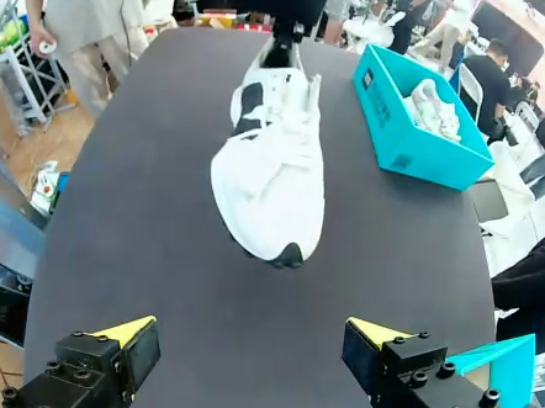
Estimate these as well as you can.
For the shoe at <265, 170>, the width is 10.2 centimetres.
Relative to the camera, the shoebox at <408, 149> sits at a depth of 44.2 centimetres.
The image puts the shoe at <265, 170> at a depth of 21.5 centimetres.
